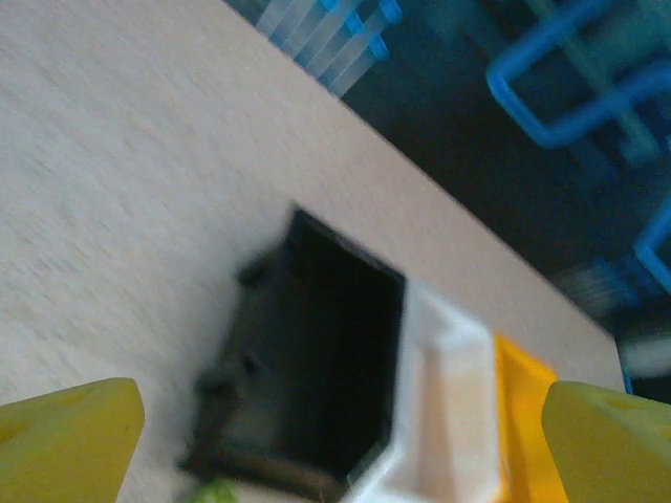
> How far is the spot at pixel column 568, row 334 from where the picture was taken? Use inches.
I'd estimate 27.3 inches.
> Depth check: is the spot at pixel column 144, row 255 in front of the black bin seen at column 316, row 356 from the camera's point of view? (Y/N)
Y
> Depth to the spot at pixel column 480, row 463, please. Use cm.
I'd say 32.8 centimetres.
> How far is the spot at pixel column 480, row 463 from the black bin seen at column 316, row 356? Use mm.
Roughly 159 millimetres.
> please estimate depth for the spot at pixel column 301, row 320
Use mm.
About 356 millimetres.
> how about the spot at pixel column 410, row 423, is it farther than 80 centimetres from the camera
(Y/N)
N
